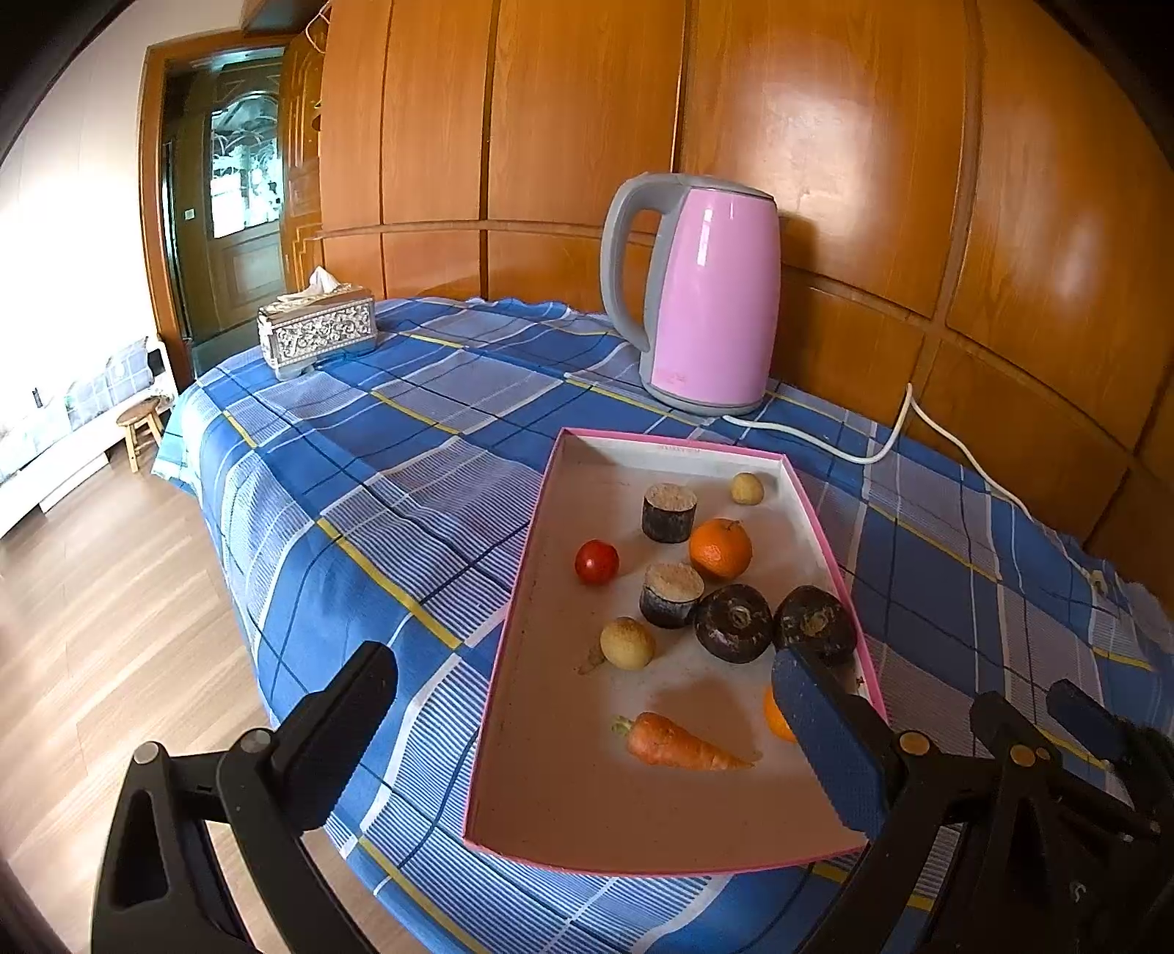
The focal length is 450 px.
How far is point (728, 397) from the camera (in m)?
0.427
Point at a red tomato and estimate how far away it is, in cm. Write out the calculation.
Pixel: (596, 561)
Opposite edges: (596, 539), (596, 585)
Apparent size = 585 - 539 = 46 px
True size ≈ 2.6 cm
Distance from the camera = focal length · true size / apparent size = 450 · 2.6 / 46 = 25.4 cm
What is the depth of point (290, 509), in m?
0.301
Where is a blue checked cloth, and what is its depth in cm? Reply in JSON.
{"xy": [368, 492], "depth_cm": 31.6}
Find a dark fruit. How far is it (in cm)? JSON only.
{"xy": [731, 621], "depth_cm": 21.7}
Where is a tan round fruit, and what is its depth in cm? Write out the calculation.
Pixel: (629, 647)
Opposite edges: (605, 626), (648, 662)
Apparent size = √((648 - 605)² + (662 - 626)²) = 56 px
True size ≈ 2.7 cm
Distance from the camera = focal length · true size / apparent size = 450 · 2.7 / 56 = 21.7 cm
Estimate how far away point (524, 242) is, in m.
0.679
